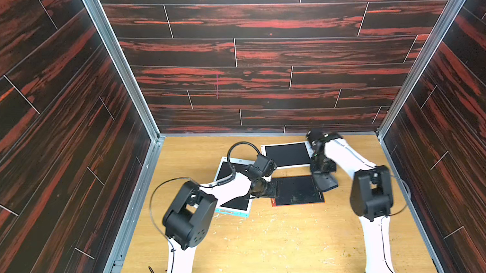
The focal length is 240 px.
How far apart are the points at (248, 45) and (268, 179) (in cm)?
50.9
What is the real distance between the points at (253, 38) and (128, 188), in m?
0.80
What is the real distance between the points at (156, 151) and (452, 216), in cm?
125.9
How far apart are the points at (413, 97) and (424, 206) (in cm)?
45.8
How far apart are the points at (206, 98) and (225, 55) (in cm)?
23.0
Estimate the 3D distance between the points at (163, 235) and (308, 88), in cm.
81.8
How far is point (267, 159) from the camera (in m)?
0.78
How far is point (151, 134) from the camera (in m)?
1.22
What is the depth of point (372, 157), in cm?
113.1
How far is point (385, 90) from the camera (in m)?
1.05
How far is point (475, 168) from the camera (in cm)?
71.7
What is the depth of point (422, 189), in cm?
95.1
